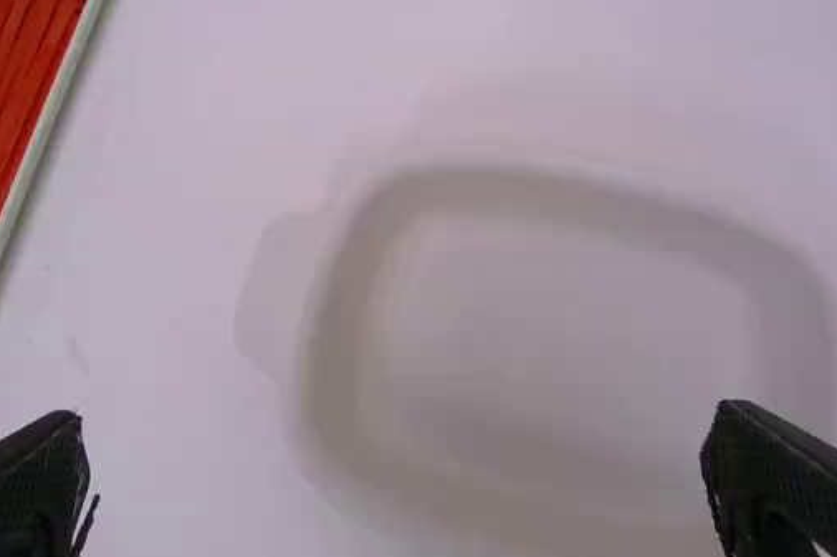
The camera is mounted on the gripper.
Is the gripper to the left of the shallow white rounded-rectangle plastic dish at <559, 180> in the image? Write 1 for yes and 0 for no. 1
Along the approach axis only, how far from the fingertips to the shallow white rounded-rectangle plastic dish at <559, 180> in m? Number only. 0.188
